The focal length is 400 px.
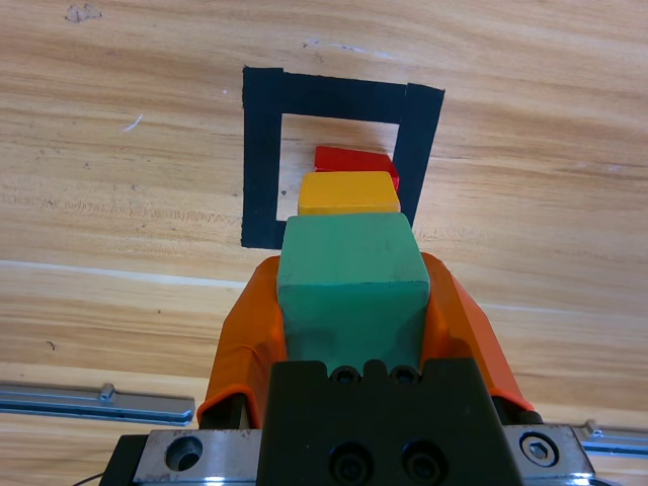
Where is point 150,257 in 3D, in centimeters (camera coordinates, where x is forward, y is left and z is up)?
(25.1, 10.9, -0.7)

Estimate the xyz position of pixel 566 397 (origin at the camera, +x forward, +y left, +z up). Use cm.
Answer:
(31.3, -19.3, -12.0)

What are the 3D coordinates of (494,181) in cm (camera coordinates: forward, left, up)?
(22.6, -9.8, 3.7)

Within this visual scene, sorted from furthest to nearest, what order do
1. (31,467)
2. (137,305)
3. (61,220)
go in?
1. (31,467)
2. (137,305)
3. (61,220)

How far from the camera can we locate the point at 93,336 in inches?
11.14

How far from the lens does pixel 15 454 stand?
34.8 centimetres

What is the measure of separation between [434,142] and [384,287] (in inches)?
5.28

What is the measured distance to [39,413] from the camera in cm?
30.0

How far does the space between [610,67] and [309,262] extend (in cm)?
19.3

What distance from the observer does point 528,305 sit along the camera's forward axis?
0.27 m

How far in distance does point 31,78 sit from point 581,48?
27.5 centimetres

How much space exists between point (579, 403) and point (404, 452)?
1.087 feet

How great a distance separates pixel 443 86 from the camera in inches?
7.95

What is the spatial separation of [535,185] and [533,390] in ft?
0.57

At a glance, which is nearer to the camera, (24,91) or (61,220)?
(24,91)

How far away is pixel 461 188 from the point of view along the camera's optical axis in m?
0.23

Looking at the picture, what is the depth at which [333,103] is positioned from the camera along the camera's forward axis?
0.677 ft

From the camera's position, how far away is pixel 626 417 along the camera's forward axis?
1.066ft

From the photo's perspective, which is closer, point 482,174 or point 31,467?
point 482,174

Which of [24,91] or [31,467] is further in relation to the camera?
[31,467]

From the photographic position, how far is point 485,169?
223mm

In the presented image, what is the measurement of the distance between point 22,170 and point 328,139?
174 millimetres

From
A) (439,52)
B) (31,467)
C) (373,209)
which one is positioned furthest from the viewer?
(31,467)
